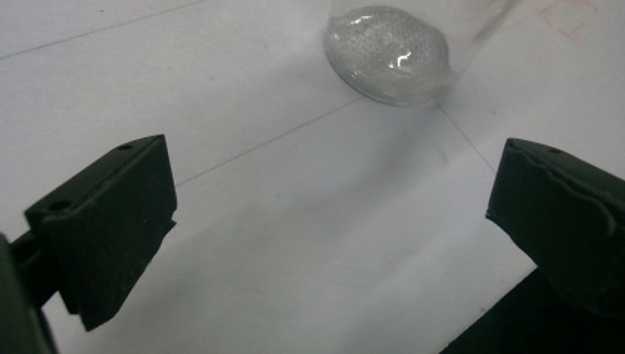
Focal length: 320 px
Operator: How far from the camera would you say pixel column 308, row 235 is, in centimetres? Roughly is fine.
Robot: 13 cm from the camera.
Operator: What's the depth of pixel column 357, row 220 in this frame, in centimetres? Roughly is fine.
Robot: Approximately 13 cm.
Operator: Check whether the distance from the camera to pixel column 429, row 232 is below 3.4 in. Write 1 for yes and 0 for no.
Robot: 0
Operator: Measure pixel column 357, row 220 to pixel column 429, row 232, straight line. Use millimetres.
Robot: It's about 31 mm.
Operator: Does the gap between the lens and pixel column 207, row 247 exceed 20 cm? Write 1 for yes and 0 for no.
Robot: 0
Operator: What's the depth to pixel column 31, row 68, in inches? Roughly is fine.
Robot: About 5 in.
